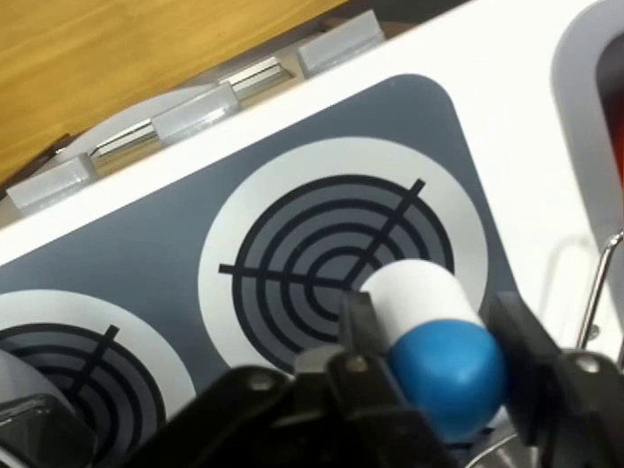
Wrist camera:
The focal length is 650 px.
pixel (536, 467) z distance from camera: 29.5 cm
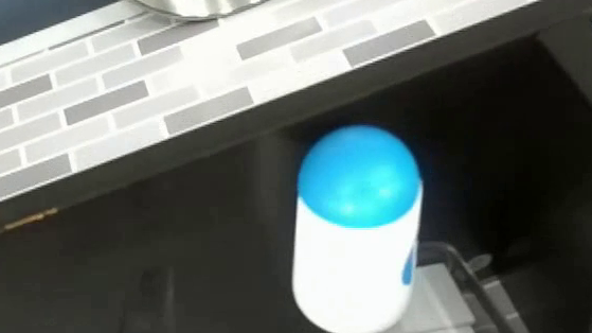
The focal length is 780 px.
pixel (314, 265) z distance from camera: 18.8 cm
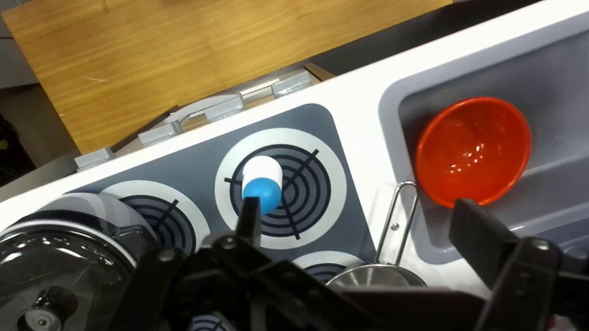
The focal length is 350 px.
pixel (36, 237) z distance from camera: 25.1 cm
